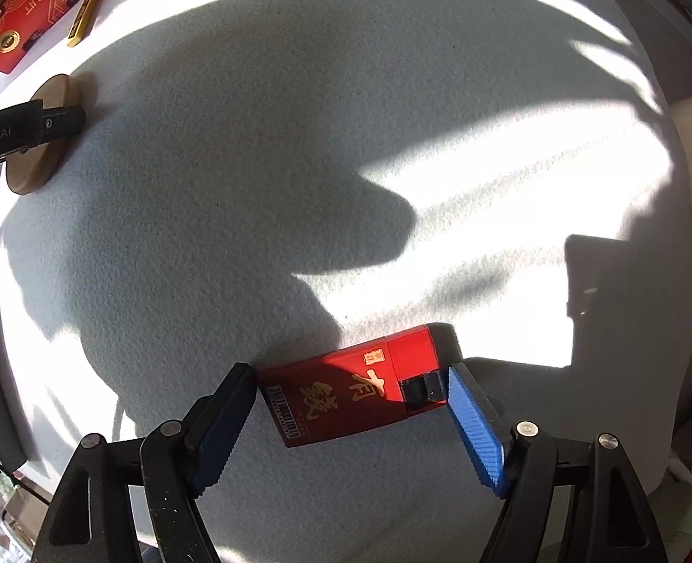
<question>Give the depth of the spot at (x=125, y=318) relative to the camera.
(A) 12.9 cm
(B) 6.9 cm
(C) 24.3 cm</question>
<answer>A</answer>
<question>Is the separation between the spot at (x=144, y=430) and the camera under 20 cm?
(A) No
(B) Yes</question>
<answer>B</answer>
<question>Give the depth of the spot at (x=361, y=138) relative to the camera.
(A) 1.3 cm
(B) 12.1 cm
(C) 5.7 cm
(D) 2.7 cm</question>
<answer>B</answer>
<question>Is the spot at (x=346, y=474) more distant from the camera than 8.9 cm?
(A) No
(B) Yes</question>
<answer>B</answer>
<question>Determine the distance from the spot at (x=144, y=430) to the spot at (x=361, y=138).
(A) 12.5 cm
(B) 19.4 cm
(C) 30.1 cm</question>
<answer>B</answer>
